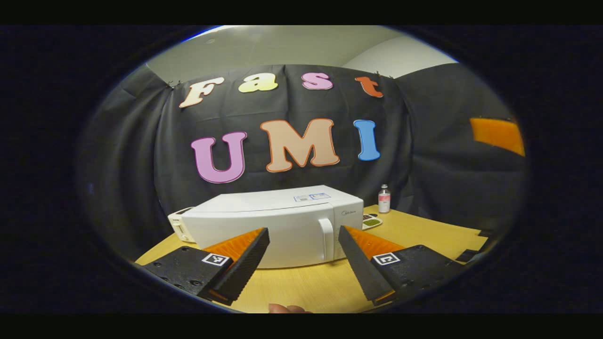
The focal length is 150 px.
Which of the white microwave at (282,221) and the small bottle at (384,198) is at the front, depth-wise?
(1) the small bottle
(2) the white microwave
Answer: (2)
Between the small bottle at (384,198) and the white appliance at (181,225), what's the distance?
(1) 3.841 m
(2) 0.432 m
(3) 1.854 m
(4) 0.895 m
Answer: (4)
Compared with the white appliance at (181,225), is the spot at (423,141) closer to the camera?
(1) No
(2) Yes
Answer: (1)
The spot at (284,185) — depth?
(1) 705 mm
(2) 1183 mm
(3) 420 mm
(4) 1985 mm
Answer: (1)
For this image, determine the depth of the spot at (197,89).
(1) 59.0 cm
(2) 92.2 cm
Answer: (1)
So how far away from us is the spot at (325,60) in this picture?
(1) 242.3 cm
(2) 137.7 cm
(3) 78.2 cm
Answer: (3)
